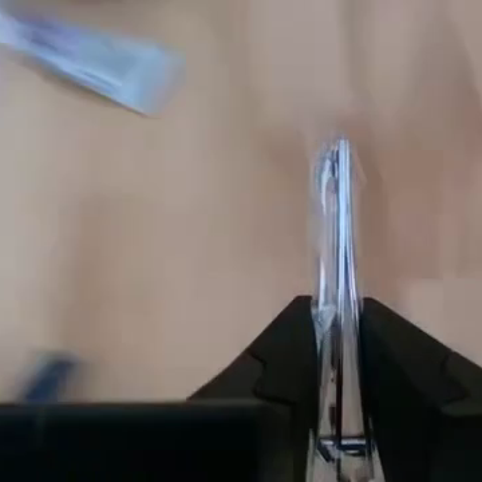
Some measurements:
Compute the x-y correction (tool frame, no approach) needed to point the gripper at the white toothpaste tube @ (125, 67). Measure in meters.
Answer:
0.095 m to the left / 0.065 m up
How far is it, along the gripper's heading, from the fingertips to the white toothpaste tube @ (125, 67)? Measure in meters.
Answer:
0.131 m
